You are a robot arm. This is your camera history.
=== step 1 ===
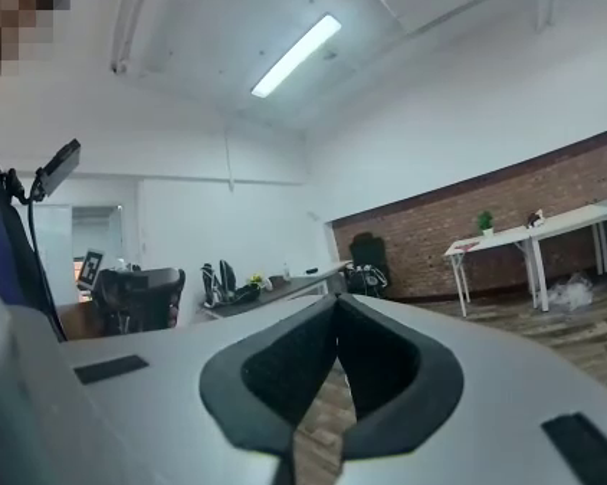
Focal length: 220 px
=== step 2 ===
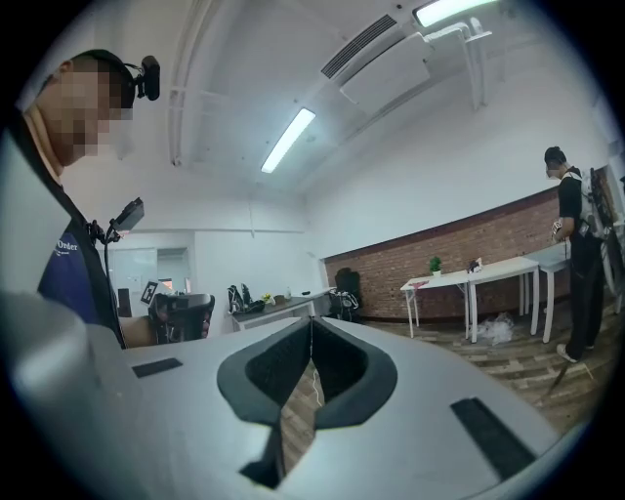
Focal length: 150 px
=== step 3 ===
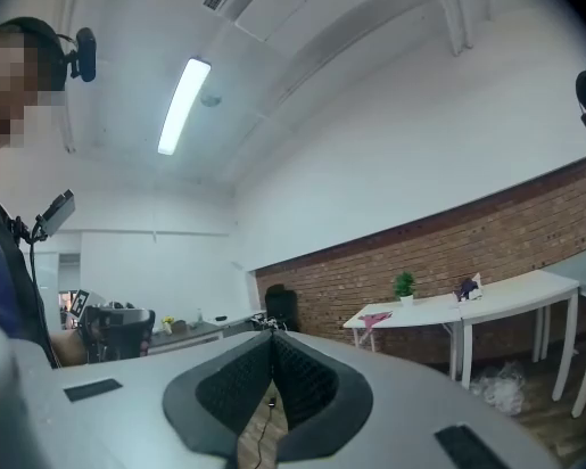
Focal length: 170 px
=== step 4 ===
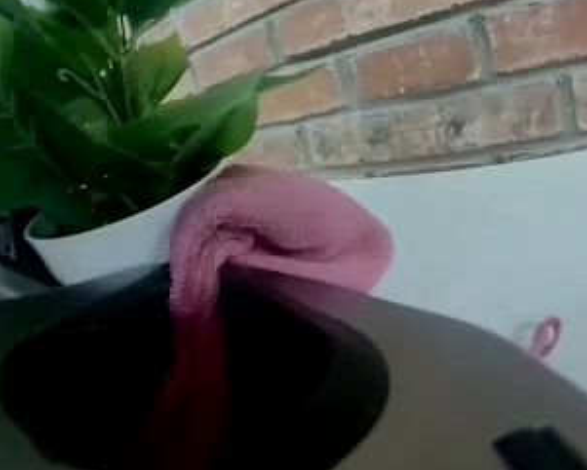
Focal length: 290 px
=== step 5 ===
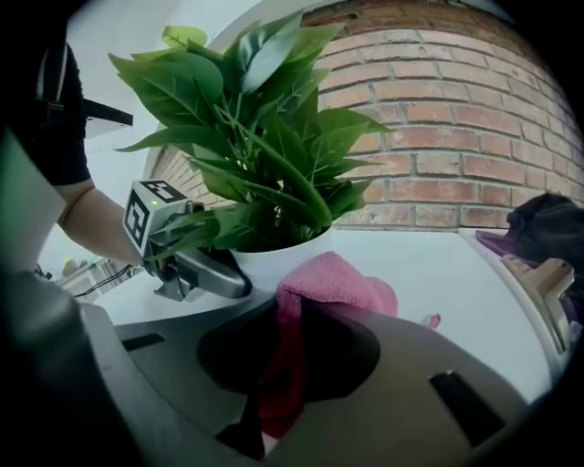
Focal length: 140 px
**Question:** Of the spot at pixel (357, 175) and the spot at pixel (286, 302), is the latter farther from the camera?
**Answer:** no

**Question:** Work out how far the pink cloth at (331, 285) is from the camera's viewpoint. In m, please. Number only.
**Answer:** 0.09

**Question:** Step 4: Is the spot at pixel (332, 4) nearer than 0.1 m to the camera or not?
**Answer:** no

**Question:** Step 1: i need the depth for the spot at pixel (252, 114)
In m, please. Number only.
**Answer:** 3.00

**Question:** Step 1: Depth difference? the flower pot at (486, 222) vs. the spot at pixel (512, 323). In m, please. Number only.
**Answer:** 0.35

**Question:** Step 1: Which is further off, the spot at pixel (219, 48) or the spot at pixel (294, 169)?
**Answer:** spot at pixel (294, 169)

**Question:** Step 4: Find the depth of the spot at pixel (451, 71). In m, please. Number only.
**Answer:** 0.22

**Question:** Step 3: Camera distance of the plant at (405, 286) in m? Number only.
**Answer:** 1.22

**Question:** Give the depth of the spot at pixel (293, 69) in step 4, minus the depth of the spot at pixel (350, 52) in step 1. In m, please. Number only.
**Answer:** -1.69

